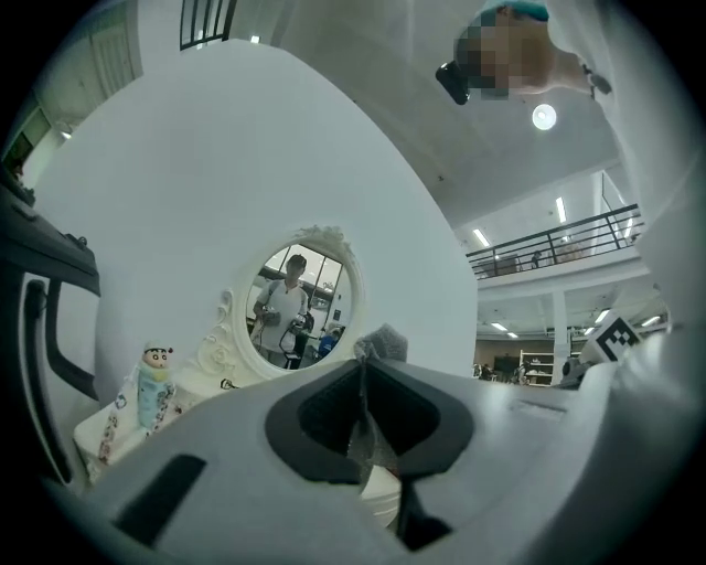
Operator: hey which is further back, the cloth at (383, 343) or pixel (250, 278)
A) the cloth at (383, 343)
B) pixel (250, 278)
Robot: B
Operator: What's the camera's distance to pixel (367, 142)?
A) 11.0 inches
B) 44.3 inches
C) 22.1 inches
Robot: B
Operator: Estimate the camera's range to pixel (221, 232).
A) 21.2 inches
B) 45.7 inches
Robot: A
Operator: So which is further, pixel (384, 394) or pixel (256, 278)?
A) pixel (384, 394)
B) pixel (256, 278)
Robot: B
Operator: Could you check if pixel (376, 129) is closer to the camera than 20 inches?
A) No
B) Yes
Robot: A
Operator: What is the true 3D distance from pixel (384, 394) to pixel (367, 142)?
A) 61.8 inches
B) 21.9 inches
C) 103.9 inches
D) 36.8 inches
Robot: A
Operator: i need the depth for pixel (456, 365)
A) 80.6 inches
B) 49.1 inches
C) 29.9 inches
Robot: B
